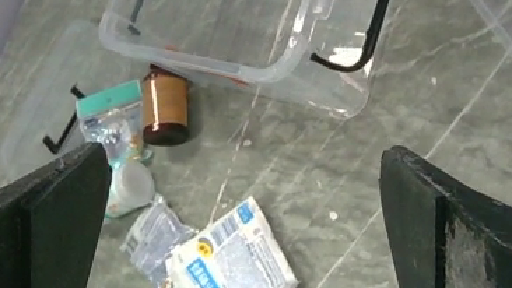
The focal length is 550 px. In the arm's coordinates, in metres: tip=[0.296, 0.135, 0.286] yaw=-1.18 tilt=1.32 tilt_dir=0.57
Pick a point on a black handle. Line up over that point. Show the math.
Black handle: pixel (374, 30)
Going straight down, the gripper lands at: (502, 241)
Gap right in the image ≈ -0.048 m
Gap up in the image ≈ 0.139 m
Image right, in the arm's axes = (cos(yaw), sin(yaw)) = (cos(-1.18), sin(-1.18)) = (0.381, -0.925)
Image up, in the arm's axes = (-sin(yaw), cos(yaw)) = (0.925, 0.381)
Move = gap right · image right + gap up · image up = -0.048 · (0.381, -0.925) + 0.139 · (0.925, 0.381) = (0.110, 0.097) m
Goal = tip + move = (0.296, 0.135) + (0.110, 0.097) = (0.406, 0.232) m
Length of the move = √(0.110² + 0.097²) = 0.147 m
Lined up already (within 0.02 m)? 0.147 ≥ 0.02, so no
